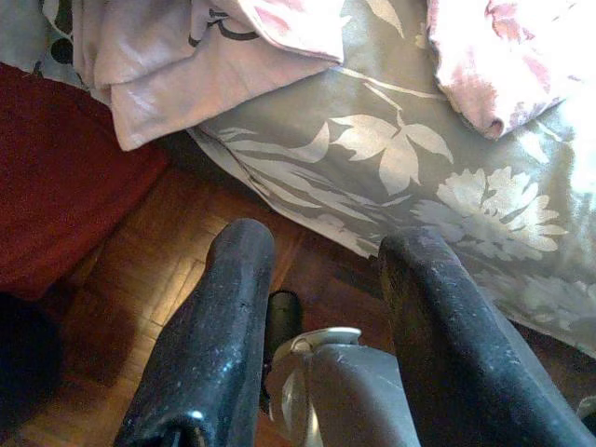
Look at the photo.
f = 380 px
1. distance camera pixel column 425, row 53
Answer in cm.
23.0 centimeters
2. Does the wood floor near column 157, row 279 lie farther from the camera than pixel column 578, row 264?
yes
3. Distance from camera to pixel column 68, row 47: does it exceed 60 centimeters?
no
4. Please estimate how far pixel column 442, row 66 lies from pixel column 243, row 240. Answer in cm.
19.5 centimeters
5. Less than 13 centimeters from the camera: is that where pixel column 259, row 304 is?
yes
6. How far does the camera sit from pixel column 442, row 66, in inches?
8.7 inches
